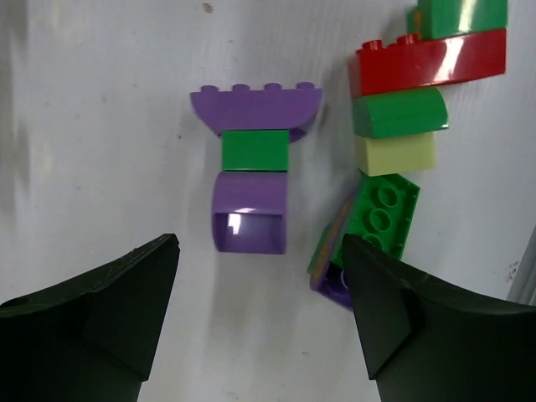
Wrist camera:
If the arm carries something sideways from the small green lego at x=248, y=150 to the long green brick at x=400, y=113, which direction does it move across the picture, right or left? Format: JSON -> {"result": "right"}
If the long green brick at x=400, y=113 were spun around to face directly away from the small green lego at x=248, y=150, which side of the picture would it be facing, right or left? Format: JSON -> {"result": "right"}
